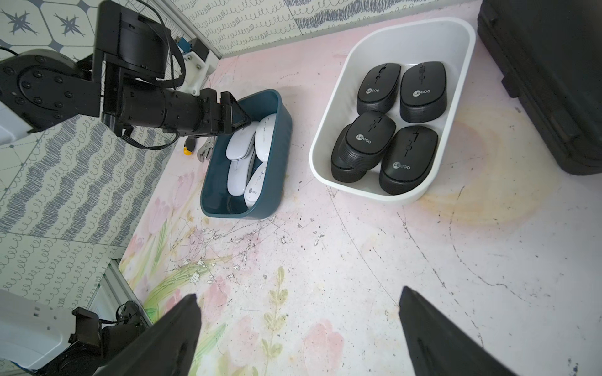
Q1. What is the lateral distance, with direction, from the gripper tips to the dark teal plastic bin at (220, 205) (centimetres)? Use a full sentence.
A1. The off-center distance of the dark teal plastic bin at (220, 205) from the gripper centerline is 16.3 cm left.

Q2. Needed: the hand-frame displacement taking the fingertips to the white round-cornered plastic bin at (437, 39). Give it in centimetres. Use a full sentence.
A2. To touch the white round-cornered plastic bin at (437, 39), the robot must shift its gripper 19.2 cm right, 12.5 cm up and 28.5 cm forward.

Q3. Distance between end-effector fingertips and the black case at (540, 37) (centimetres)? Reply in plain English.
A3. Straight-line range from the fingertips to the black case: 32.6 cm.

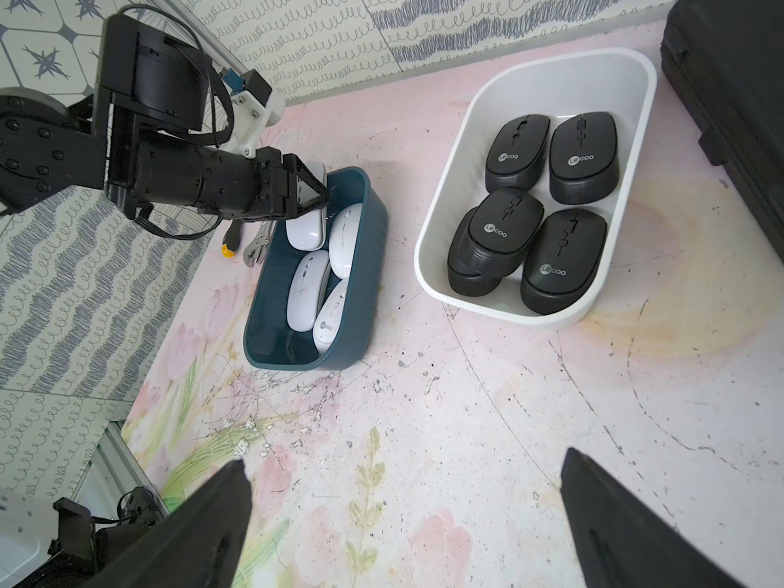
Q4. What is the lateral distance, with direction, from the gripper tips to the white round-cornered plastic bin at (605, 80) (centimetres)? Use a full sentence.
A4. The off-center distance of the white round-cornered plastic bin at (605, 80) from the gripper centerline is 18.6 cm right.

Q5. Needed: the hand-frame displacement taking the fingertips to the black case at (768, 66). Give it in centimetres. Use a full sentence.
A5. To touch the black case at (768, 66), the robot must shift its gripper 24.3 cm right, 11.3 cm up and 19.7 cm forward.

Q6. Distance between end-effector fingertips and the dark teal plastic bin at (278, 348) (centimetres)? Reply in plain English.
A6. Straight-line range from the fingertips to the dark teal plastic bin at (278, 348): 38.0 cm.

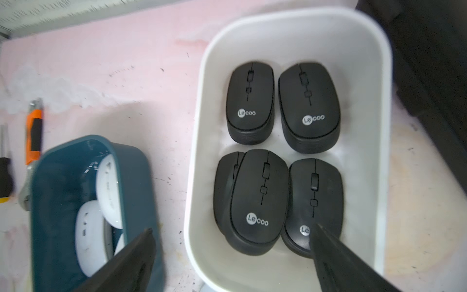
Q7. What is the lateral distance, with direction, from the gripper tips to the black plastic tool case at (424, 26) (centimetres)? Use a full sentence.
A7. The off-center distance of the black plastic tool case at (424, 26) from the gripper centerline is 14.8 cm right.

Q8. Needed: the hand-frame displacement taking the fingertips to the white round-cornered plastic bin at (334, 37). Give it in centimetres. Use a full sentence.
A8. To touch the white round-cornered plastic bin at (334, 37), the robot must shift its gripper 9.8 cm right, 10.3 cm up and 12.0 cm forward.

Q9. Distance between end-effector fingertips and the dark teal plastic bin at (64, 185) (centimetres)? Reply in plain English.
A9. Straight-line range from the fingertips to the dark teal plastic bin at (64, 185): 31.2 cm.

